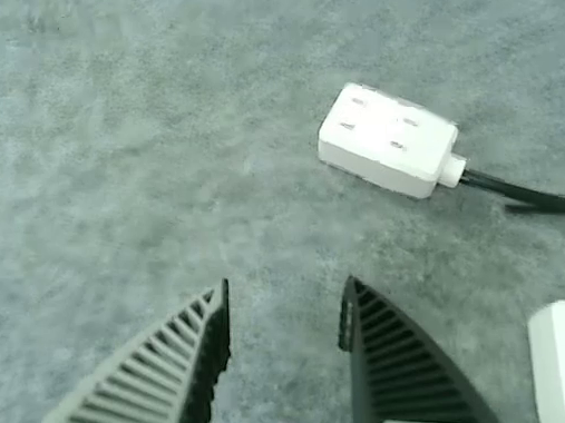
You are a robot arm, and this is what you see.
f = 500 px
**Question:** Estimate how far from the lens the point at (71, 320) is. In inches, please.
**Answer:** 7.1 in.

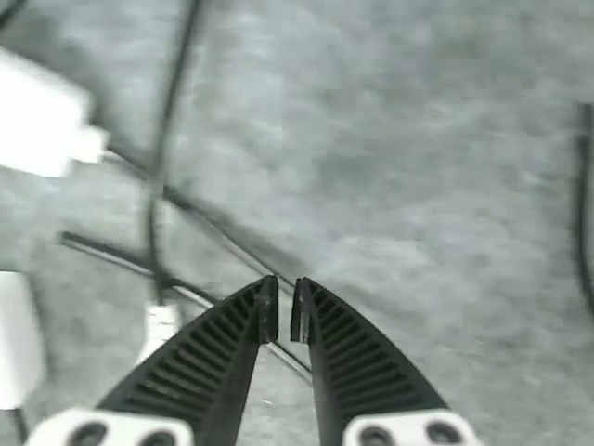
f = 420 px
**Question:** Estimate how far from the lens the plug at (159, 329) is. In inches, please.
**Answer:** 6.6 in.

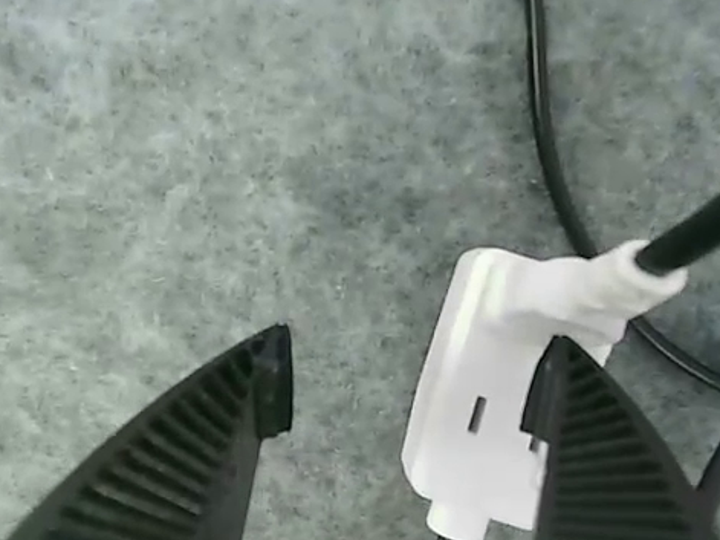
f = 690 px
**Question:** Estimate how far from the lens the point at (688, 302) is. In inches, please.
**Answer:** 6.0 in.

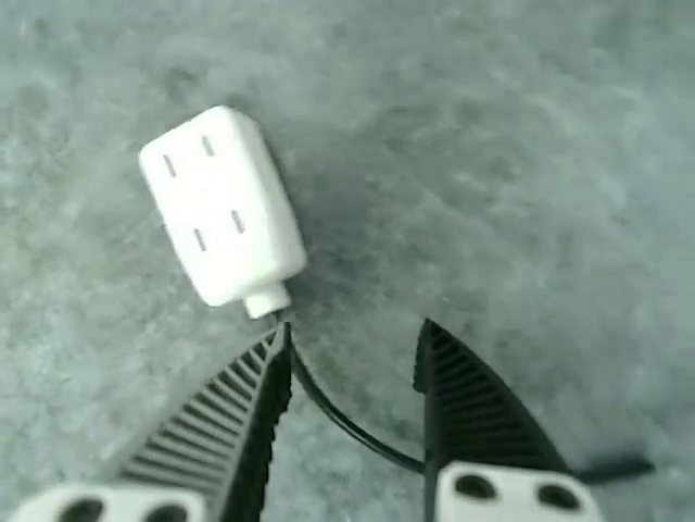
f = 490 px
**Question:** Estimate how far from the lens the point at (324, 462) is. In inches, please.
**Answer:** 5.9 in.

